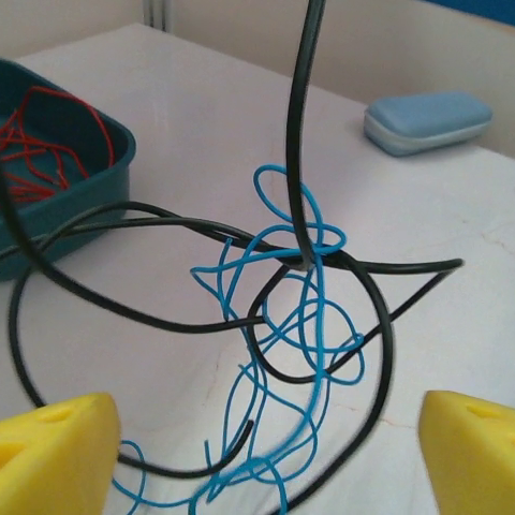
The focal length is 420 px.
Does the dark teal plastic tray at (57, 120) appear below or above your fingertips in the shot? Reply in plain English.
The dark teal plastic tray at (57, 120) appears above the fingertips in the shot.
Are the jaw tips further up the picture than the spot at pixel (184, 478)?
Yes.
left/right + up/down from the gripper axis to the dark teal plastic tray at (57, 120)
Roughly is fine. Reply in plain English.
195 mm left and 17 mm up.
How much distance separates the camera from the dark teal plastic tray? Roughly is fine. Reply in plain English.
393 mm.
